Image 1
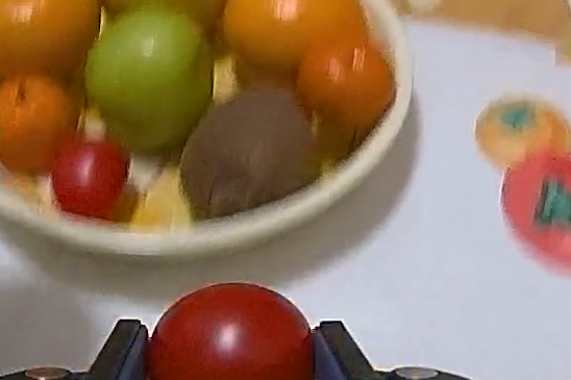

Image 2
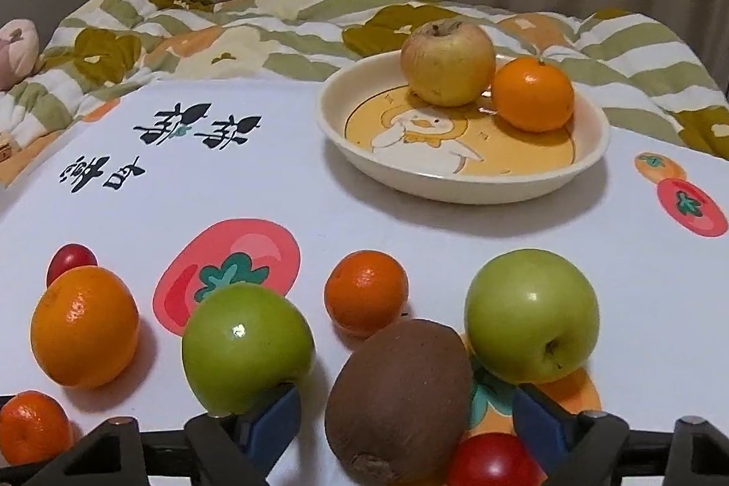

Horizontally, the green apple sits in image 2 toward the right.
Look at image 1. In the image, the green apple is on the left.
